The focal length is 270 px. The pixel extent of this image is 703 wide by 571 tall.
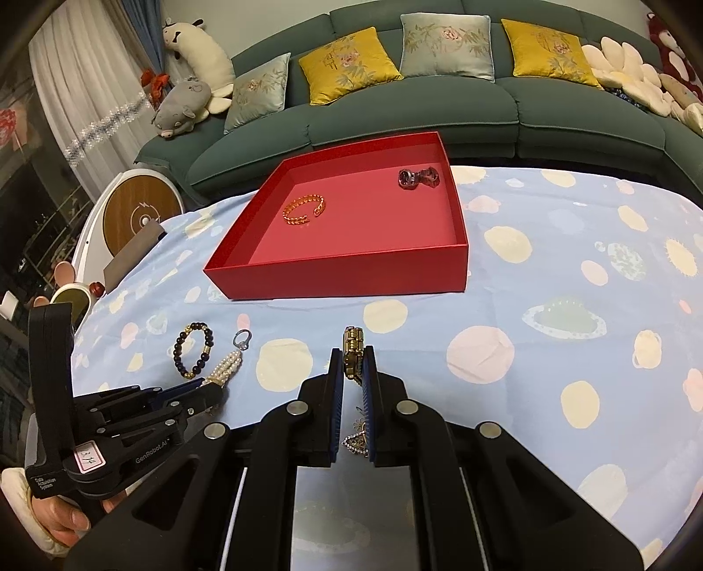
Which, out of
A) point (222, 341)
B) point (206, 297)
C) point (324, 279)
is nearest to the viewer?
point (324, 279)

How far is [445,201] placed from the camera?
281 millimetres

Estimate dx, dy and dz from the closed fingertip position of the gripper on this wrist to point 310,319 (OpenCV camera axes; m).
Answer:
(-0.036, -0.007, 0.098)

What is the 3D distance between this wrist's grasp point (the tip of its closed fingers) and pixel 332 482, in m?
0.089

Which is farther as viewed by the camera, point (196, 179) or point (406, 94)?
point (196, 179)

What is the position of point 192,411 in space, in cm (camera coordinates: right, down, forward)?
(-11.5, 9.2, 15.5)

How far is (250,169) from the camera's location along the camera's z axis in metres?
0.963

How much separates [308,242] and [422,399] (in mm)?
211

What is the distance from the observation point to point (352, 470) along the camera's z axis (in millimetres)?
140

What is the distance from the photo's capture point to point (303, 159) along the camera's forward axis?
37.8cm

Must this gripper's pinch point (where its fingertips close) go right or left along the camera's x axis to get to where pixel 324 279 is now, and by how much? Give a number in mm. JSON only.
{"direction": "left", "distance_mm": 23}

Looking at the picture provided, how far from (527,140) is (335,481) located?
95.0 cm

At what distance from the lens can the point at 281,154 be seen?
891 millimetres

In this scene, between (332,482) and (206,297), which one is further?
(206,297)

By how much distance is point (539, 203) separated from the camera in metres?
0.238

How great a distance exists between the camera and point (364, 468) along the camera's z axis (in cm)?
13.9

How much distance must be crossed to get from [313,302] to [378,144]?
0.812 ft

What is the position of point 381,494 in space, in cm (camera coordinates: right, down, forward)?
(1.8, 12.5, 12.5)

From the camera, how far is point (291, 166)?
0.390m

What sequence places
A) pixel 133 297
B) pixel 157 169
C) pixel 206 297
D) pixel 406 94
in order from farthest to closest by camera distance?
1. pixel 157 169
2. pixel 406 94
3. pixel 133 297
4. pixel 206 297

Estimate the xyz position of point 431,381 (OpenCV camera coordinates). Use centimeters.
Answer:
(5.3, 6.4, 16.5)

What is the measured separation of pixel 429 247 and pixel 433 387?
92mm

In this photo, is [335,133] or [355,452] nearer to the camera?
[355,452]

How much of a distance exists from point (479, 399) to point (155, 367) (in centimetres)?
32.5

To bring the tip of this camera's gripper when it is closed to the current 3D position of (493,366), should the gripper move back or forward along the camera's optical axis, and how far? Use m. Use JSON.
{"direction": "forward", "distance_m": 0.027}

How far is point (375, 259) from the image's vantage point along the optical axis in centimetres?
19.0

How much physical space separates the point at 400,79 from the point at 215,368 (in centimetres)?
121.8
